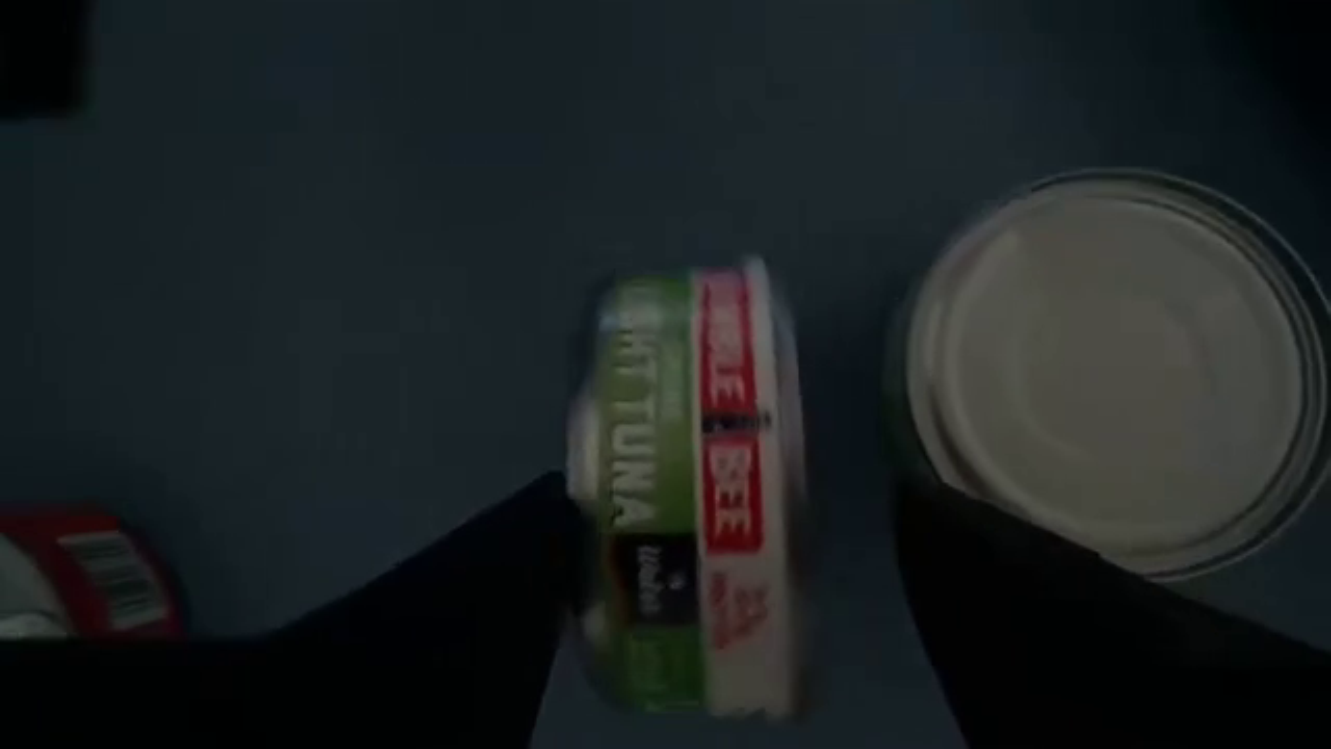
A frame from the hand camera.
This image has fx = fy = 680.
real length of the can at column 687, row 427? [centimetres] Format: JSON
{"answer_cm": 6}
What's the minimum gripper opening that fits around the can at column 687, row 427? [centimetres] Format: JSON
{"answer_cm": 3}
